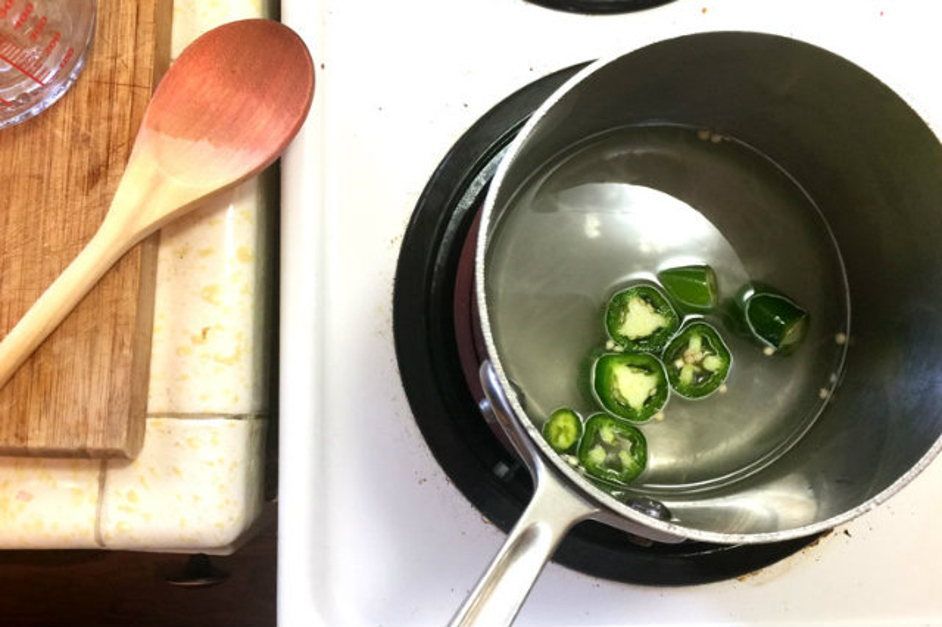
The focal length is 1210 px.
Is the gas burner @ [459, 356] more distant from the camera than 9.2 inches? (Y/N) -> Y.
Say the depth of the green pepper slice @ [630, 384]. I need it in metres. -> ~0.466 metres.
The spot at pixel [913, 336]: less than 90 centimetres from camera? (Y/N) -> Y.
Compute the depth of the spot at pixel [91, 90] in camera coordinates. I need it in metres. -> ~0.440 metres.
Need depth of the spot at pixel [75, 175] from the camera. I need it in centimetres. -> ~43.5 centimetres.
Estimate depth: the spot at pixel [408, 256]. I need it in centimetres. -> ~46.4 centimetres.
